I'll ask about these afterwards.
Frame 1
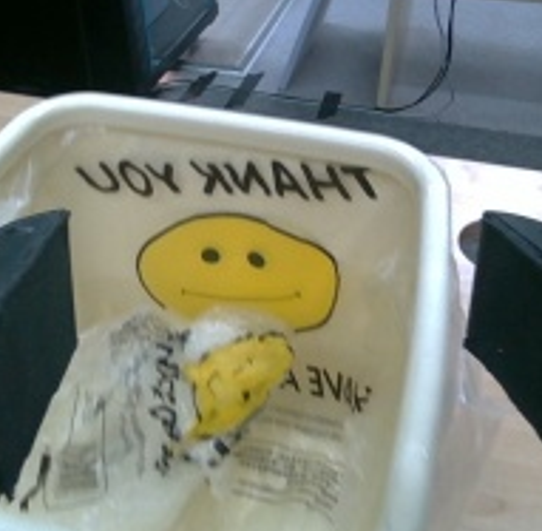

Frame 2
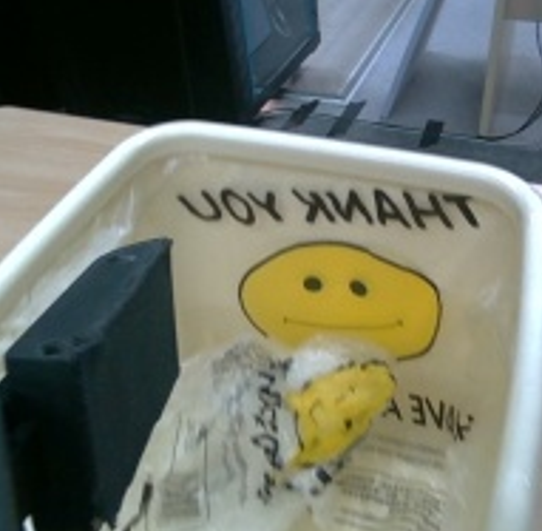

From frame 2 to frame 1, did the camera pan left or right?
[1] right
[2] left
[1]
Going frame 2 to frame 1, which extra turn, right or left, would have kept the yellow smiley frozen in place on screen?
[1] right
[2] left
[2]
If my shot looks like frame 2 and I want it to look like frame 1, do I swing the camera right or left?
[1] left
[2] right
[2]
